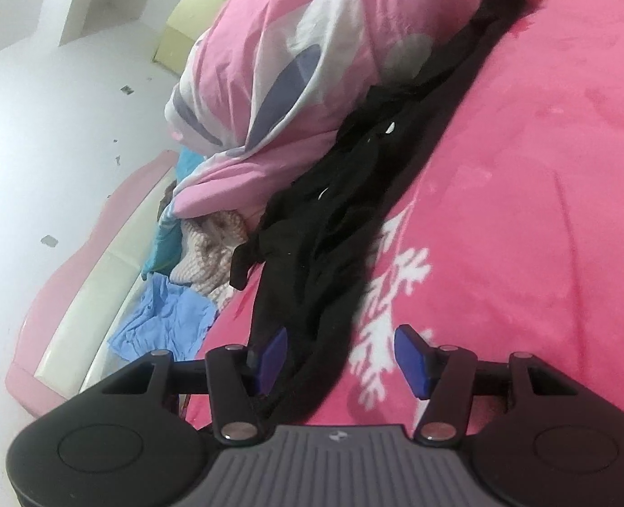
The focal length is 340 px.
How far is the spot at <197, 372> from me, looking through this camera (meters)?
0.087 m.

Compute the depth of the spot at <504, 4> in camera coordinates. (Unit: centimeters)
25.3 cm.

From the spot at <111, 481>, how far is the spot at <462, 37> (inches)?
17.0 in.

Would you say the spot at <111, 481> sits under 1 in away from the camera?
No.

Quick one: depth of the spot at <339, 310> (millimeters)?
221 mm.

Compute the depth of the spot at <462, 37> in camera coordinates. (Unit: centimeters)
29.6 cm.

